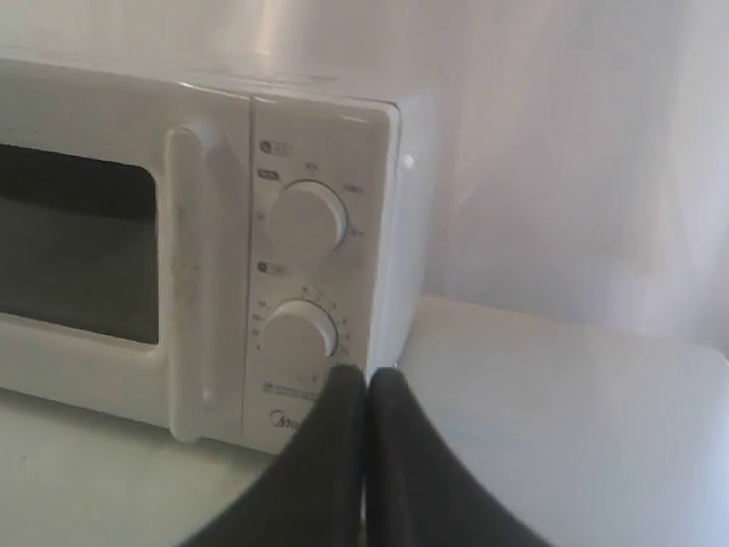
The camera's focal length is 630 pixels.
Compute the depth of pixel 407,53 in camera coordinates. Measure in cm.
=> about 72.7 cm
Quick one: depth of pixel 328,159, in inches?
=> about 13.9 in
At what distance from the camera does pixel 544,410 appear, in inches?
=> about 21.9 in
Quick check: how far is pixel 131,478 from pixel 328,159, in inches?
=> about 9.7 in
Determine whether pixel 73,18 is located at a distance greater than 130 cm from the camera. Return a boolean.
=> false
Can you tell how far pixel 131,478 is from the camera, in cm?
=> about 41.9 cm
